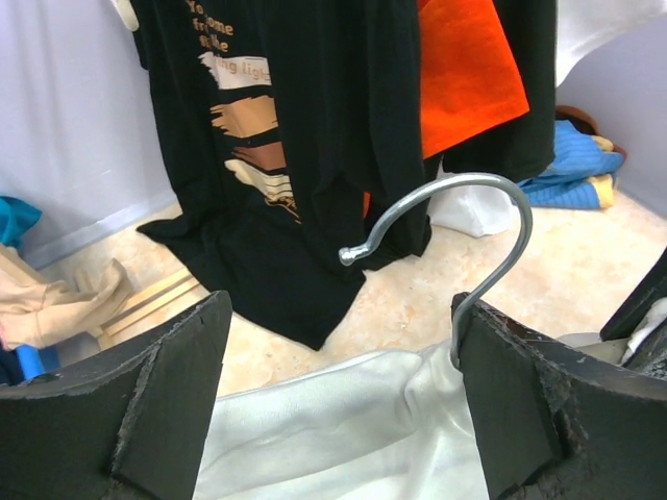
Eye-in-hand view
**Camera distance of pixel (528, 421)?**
Roughly 0.088 meters from the viewpoint.

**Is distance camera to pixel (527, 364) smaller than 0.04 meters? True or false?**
false

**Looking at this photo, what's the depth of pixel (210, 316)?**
The camera is 0.128 meters from pixel (210, 316).

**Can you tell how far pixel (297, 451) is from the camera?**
Roughly 0.453 meters from the viewpoint.

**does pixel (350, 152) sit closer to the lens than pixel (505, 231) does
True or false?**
true

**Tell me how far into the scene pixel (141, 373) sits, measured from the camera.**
I'd estimate 0.085 meters.

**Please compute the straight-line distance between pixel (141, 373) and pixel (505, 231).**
I'd say 0.652 meters.

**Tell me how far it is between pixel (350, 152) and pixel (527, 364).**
About 0.325 meters apart.

